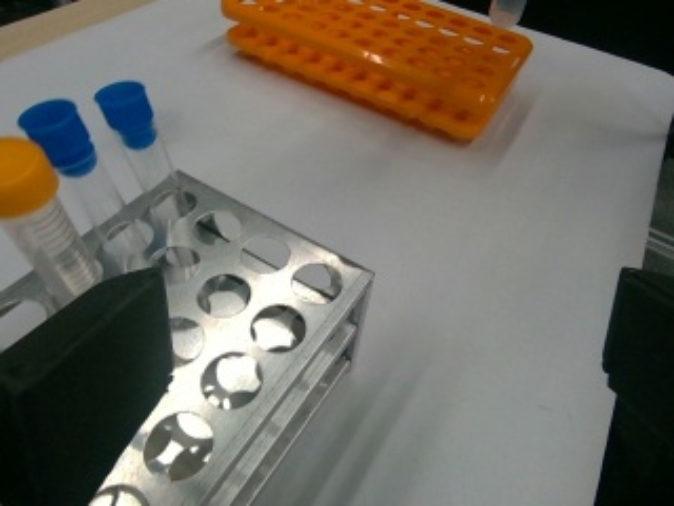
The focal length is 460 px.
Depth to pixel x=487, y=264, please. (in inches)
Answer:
about 11.0 in
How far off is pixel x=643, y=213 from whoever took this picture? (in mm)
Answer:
about 322 mm
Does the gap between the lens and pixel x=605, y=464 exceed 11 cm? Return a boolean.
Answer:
true
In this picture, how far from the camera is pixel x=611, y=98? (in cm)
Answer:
about 42.3 cm
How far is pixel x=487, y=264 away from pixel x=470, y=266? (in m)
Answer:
about 0.011 m
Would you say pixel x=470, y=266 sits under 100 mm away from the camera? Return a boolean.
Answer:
false
